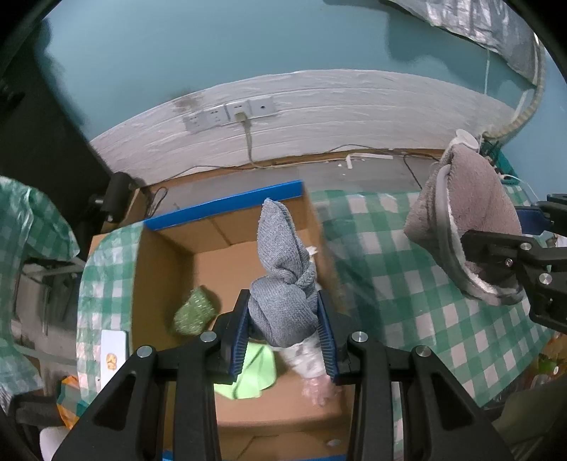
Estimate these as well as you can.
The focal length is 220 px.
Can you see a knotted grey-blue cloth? yes
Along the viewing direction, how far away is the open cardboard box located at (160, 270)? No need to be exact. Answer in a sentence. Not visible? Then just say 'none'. Its depth is about 28 centimetres.
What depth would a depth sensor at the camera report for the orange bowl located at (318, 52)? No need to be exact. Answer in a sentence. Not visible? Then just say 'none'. none
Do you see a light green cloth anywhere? yes
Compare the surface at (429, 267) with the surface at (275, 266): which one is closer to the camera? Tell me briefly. Should be the surface at (275, 266).
